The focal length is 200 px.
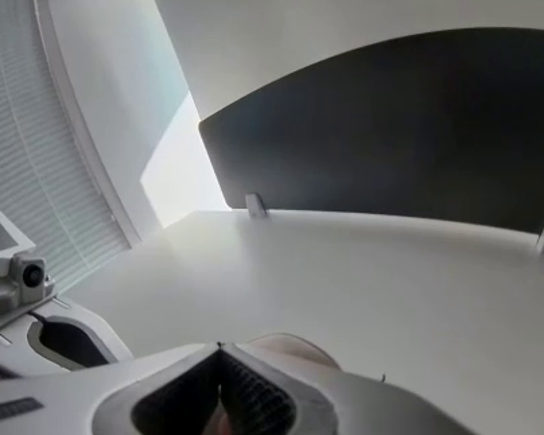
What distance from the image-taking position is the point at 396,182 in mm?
281

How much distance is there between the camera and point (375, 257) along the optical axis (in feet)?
0.863

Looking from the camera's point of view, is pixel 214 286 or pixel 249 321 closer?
pixel 249 321

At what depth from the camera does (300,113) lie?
0.312 meters

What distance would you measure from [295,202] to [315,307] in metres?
0.230

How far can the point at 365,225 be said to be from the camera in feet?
1.093

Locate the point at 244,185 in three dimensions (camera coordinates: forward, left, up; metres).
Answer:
(0.465, 0.062, 0.075)

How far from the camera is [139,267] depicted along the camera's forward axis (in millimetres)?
404

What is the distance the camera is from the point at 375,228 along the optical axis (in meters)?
0.320

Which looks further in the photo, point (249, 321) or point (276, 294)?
point (276, 294)

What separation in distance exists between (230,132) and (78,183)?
477mm

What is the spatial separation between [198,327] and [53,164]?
0.622 meters

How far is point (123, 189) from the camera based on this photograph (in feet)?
1.721

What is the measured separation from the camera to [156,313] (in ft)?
0.816

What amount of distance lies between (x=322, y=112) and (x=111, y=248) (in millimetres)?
664

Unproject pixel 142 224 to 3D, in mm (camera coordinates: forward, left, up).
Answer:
(574, 421, -14)

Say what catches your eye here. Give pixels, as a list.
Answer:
- case [299, 349]

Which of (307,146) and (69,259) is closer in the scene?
(307,146)
